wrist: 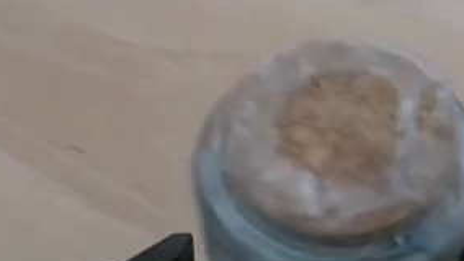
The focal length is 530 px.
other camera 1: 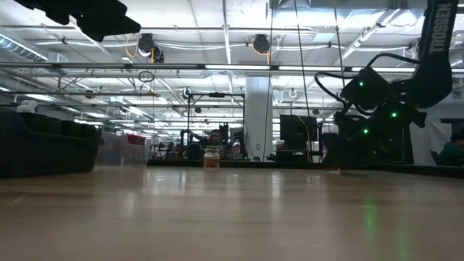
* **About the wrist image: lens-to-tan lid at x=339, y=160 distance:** 0.065 meters
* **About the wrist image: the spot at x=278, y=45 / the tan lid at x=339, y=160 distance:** 0.101 meters
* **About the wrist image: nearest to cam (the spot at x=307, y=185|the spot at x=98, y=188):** the spot at x=307, y=185
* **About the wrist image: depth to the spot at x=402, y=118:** 0.067 meters
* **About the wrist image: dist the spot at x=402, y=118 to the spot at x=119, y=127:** 0.096 meters
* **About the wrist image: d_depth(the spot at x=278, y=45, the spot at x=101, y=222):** 0.033 meters
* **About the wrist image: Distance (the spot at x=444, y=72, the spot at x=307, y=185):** 0.101 meters
